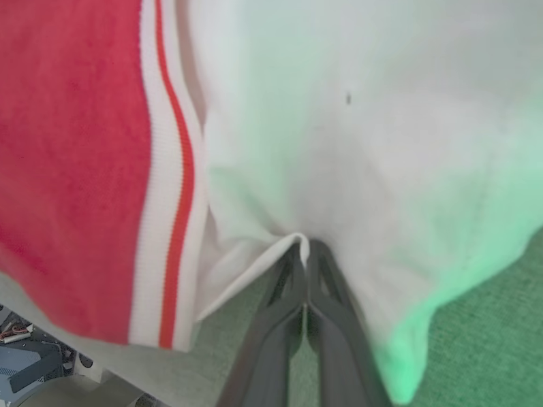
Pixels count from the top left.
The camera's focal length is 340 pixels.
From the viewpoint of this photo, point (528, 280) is 73 mm away.
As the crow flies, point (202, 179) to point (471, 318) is 80 mm.
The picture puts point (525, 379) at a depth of 78 mm.
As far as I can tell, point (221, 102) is 89 mm from the camera.
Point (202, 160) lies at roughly 93 mm from the camera.
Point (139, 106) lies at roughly 95 mm from the camera.
